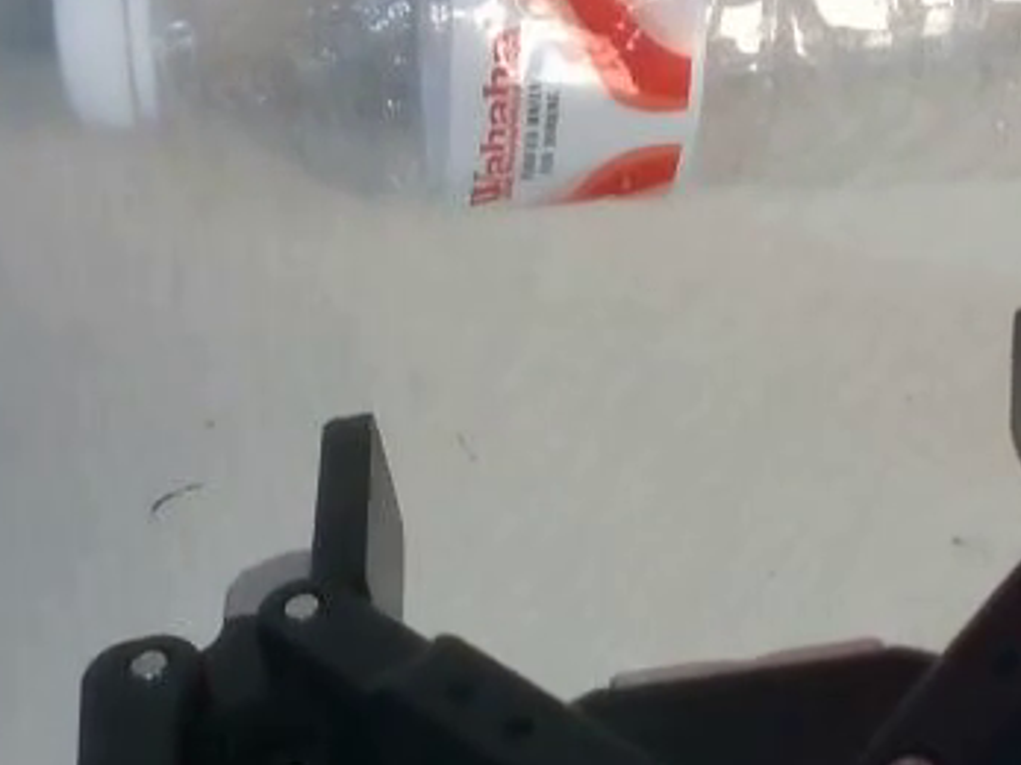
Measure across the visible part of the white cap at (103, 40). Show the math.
Real size: about 1.9 cm
Opposite edges: (53, 46), (153, 35)
Apparent size = sqrt((153 - 53)^2 + (46 - 35)^2) = 101 px
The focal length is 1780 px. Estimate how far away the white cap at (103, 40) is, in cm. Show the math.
Depth = focal length * real size / apparent size = 1780 * 1.9 / 101 = 33.5 cm
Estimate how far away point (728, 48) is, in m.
0.337
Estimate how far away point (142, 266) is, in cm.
42.3
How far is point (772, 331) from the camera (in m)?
0.462
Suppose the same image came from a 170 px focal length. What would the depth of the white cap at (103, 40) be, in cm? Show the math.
Depth = focal length * real size / apparent size = 170 * 1.9 / 101 = 3.2 cm
